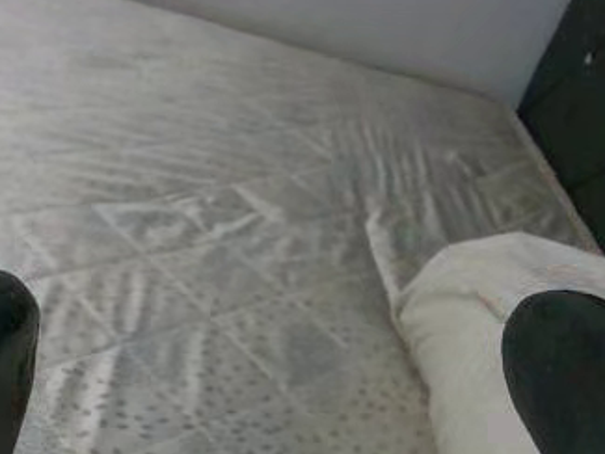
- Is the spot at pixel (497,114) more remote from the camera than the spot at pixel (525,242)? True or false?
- true
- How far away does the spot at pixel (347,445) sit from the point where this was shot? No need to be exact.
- 62 centimetres
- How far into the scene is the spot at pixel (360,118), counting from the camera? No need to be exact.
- 120 centimetres
